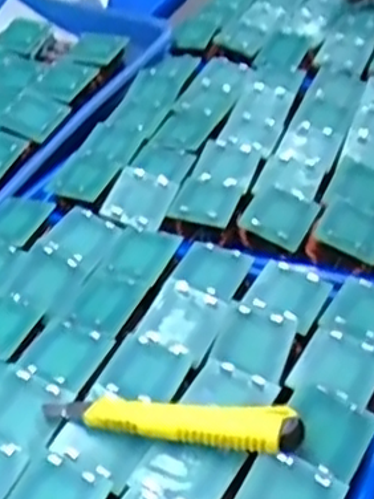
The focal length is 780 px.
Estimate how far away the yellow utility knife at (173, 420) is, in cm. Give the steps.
Opposite edges: (45, 417), (304, 430)
Physical size parallel to the image plane ≈ 13.4 cm
Apparent size = √((304 − 45)² + (430 − 417)²) = 259 px
Distance = focal length × physical size ÷ apparent size = 780 × 13.4 ÷ 259 = 40.4 cm
